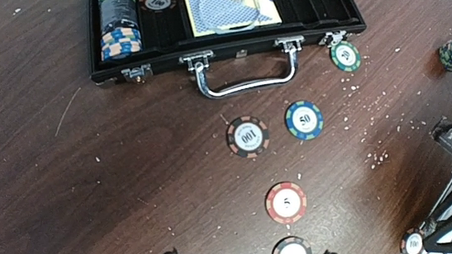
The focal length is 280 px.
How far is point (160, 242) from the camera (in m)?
0.229
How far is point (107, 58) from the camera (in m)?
0.220
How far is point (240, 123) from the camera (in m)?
0.267
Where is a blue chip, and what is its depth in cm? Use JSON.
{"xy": [303, 115], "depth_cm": 28.0}
